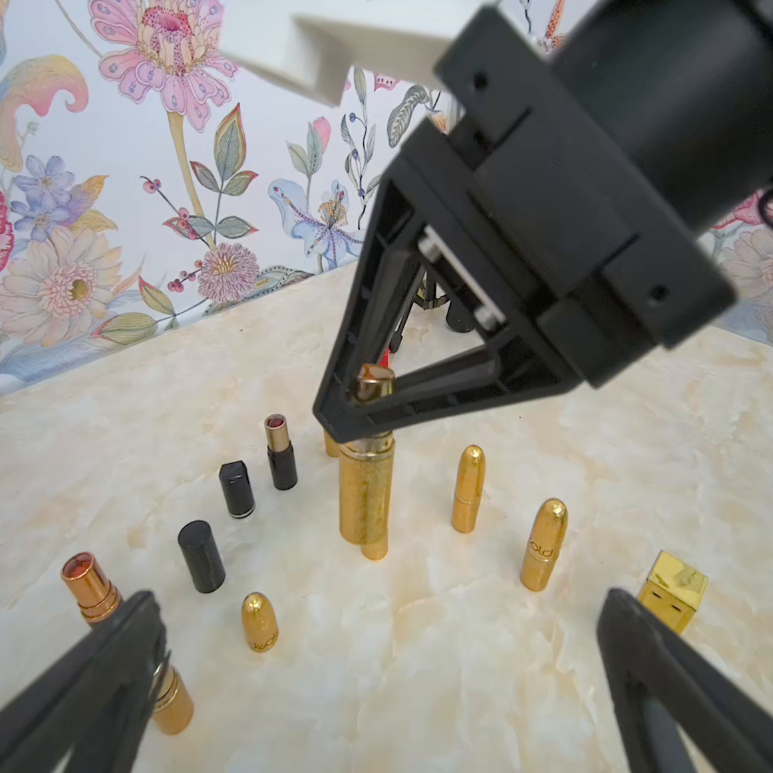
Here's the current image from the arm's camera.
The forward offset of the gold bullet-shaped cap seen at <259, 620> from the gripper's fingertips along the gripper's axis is 0.11m.
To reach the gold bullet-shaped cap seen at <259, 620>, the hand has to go left.
